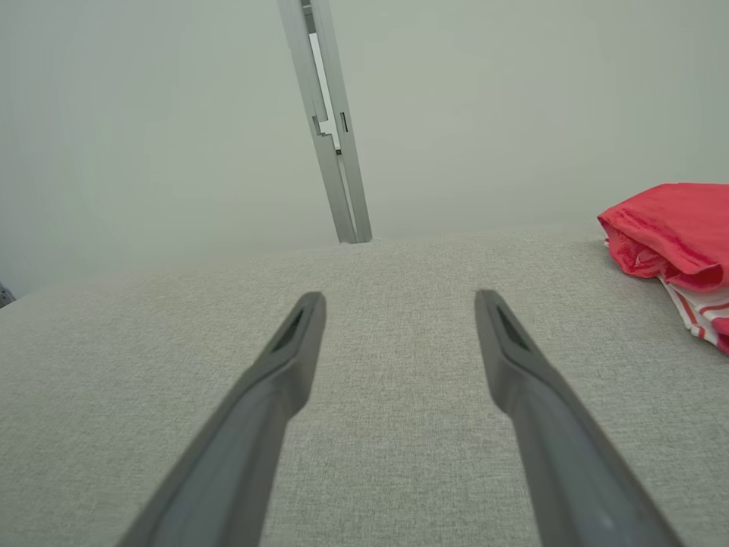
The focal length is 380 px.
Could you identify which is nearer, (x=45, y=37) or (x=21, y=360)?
(x=21, y=360)

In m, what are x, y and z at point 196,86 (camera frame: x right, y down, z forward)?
(-0.320, -0.356, 0.722)

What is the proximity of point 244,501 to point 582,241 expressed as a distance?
433 millimetres

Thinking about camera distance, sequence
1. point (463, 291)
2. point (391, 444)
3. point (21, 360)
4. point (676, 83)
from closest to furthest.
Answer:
1. point (391, 444)
2. point (463, 291)
3. point (21, 360)
4. point (676, 83)

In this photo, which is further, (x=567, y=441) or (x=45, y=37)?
(x=45, y=37)

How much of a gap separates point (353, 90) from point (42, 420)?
638mm

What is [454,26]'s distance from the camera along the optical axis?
24.02 inches

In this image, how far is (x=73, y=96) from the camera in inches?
30.06

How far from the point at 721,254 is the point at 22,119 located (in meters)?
1.172

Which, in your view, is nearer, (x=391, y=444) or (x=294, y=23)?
(x=391, y=444)

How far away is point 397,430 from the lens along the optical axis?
0.764ft

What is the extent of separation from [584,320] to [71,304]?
597mm

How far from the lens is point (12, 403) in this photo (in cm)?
33.2

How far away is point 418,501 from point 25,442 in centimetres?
30.3

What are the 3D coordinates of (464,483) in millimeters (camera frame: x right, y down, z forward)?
(54, 114, 199)

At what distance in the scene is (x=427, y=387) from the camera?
0.837 ft

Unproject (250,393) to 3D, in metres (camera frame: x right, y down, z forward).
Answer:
(-0.022, 0.023, 0.073)

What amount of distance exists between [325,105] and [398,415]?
628mm

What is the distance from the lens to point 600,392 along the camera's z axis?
0.744 feet

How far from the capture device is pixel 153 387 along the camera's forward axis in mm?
311

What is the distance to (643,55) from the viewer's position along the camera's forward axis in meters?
0.584

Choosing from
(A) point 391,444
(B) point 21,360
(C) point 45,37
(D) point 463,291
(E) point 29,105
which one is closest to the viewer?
(A) point 391,444

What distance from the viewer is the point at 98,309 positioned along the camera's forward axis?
462 mm
